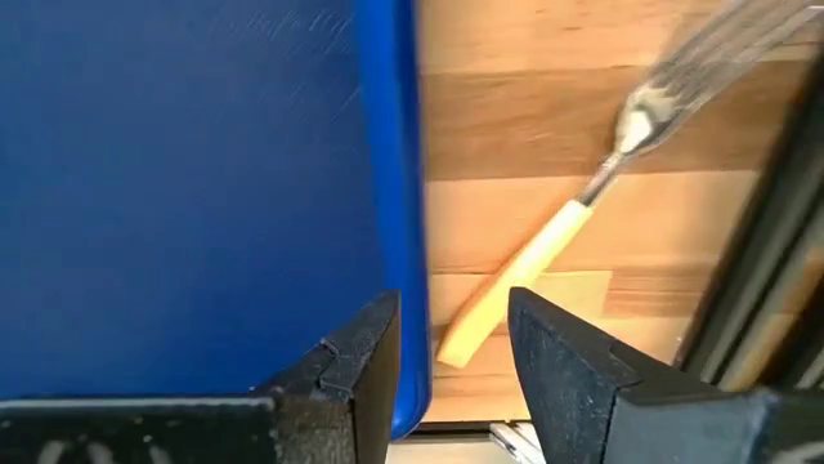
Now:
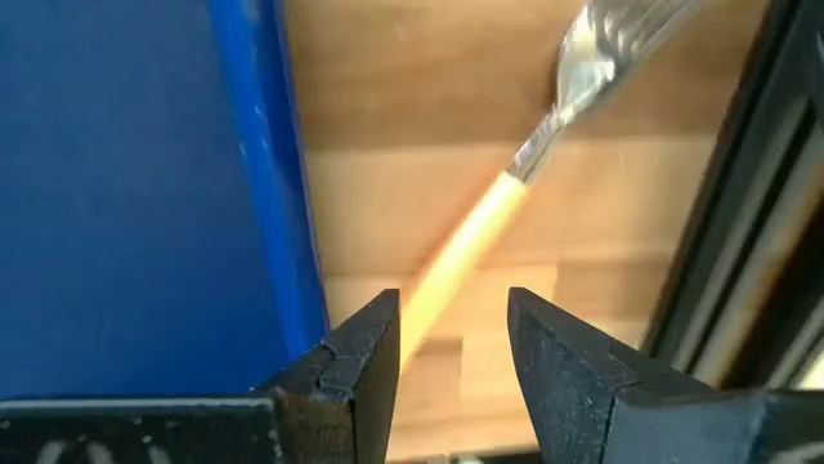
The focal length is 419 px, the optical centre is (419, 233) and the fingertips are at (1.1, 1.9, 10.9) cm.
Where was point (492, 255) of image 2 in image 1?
[555, 262]
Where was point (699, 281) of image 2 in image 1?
[738, 288]
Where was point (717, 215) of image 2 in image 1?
[756, 236]
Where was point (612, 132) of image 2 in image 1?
[664, 168]
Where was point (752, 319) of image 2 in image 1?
[790, 321]
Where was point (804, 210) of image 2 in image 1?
out of view
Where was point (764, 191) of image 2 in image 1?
[798, 214]
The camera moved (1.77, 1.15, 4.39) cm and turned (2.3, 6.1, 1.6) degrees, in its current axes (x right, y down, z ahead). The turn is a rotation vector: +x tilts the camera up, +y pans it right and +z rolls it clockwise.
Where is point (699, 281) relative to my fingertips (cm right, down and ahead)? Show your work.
Match in image 1: (738, 288)
Lens distortion: small
Corrected for the turn = (738, 288) rotated by (-2.3, -6.1, -1.6) degrees = (676, 293)
Disparity in x = 676 - 699 = -23 px
Pixels from centre = 676 - 419 = 257 px
Depth = (focal length * move right - pixels from centre * move ahead) / disparity = (419 * 1.77 - 257 * 4.39) / (-23) = (741.63 - 1128.23) / (-23) = -386.6 / (-23) = 16.8 cm
Right of the camera = (x - centre x) * depth / focal length = (699 - 419) * 16.8 / 419 = 11.2 cm
Down from the camera = (y - centre y) * depth / focal length = (281 - 233) * 16.8 / 419 = 1.9 cm
Offset = (right, down, depth) - fingertips = (11.2, 1.9, 16.8) - (1.1, 1.9, 10.9) = (10.1, 0.0, 5.9) cm
Would closing now pinch that exact spot? no
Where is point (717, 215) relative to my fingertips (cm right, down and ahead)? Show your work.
Match in image 1: (756, 236)
Lens distortion: small
Corrected for the turn = (756, 236) rotated by (-2.3, -6.1, -1.6) degrees = (688, 244)
Disparity in x = 688 - 717 = -29 px
Pixels from centre = 688 - 419 = 269 px
Depth = (focal length * move right - pixels from centre * move ahead) / disparity = (419 * 1.77 - 269 * 4.39) / (-29) = (741.63 - 1180.91) / (-29) = -439.28 / (-29) = 15.1 cm
Right of the camera ≈ 10.9 cm
Down from the camera ≈ -0.6 cm
Offset = (right, down, depth) - fingertips = (10.9, -0.6, 15.1) - (1.1, 1.9, 10.9) = (9.8, -2.5, 4.2) cm
Would closing now pinch that exact spot? no
